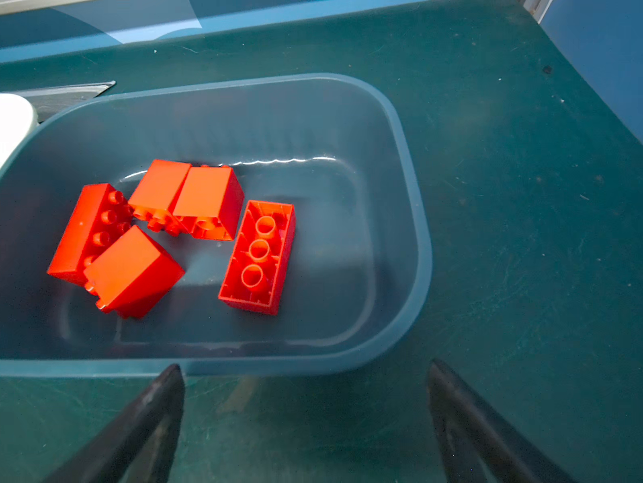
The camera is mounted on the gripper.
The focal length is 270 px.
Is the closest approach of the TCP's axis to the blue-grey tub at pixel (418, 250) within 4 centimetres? no
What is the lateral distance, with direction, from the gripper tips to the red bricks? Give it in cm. 9.6 centimetres to the left
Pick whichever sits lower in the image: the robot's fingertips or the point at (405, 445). the point at (405, 445)
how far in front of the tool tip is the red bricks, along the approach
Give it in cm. around 6.9 centimetres
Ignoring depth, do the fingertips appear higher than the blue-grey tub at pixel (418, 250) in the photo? no
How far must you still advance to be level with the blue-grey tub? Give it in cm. around 3.2 centimetres
